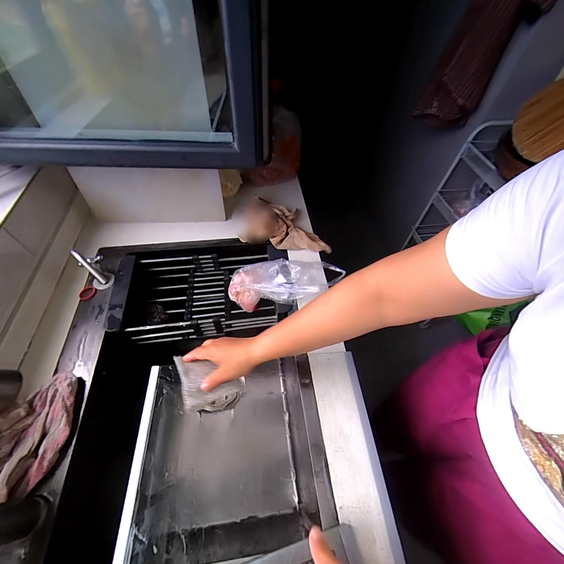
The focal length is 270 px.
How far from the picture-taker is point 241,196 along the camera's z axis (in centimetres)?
76.9

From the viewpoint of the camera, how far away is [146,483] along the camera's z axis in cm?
37.9

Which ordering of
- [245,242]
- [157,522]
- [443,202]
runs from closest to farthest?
[157,522] < [245,242] < [443,202]

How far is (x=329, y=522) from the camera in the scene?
36.0 centimetres

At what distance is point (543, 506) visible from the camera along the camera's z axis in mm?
298

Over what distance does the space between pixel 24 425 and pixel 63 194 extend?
47.9 centimetres

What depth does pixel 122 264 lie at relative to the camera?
1.999 ft

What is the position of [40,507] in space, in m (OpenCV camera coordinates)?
(-0.318, 0.296, 0.352)

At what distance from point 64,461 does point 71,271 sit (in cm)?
37.0

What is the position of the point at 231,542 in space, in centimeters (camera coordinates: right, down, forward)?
(-7.4, 38.2, 39.3)

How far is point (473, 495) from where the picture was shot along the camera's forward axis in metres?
0.418

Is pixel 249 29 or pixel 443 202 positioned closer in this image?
pixel 249 29

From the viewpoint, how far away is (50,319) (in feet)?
1.742

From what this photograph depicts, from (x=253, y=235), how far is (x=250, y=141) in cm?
22.1

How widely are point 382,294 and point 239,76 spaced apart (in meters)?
0.396

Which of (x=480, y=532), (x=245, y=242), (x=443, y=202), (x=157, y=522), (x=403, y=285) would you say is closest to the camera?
(x=403, y=285)

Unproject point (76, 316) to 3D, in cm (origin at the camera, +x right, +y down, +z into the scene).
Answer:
(-40.9, 6.9, 53.3)

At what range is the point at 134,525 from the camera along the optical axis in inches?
13.50

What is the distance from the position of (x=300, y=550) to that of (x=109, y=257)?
648 mm

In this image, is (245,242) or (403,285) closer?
(403,285)

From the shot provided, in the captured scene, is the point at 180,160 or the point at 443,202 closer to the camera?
the point at 180,160

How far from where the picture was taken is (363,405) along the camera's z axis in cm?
45.0

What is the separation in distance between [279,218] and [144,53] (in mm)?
704
